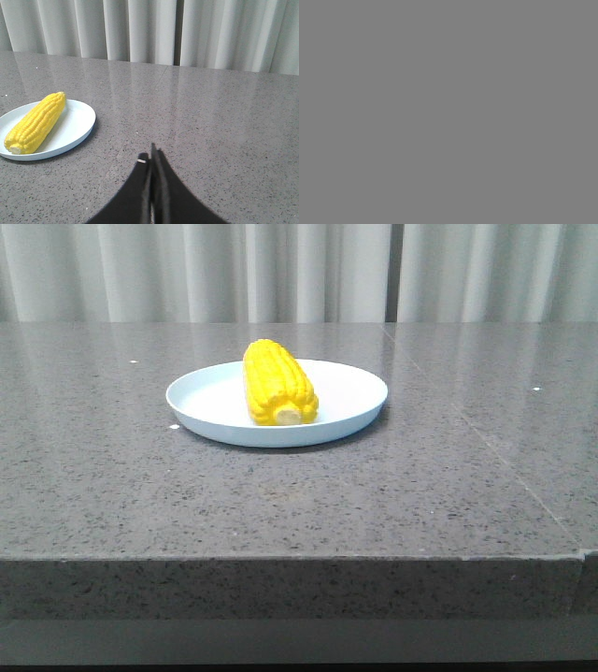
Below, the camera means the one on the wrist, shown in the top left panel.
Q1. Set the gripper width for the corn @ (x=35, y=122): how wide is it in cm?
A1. 5.4

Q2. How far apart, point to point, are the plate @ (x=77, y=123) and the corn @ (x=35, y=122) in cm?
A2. 8.4

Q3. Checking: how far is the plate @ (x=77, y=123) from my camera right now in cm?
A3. 45.8

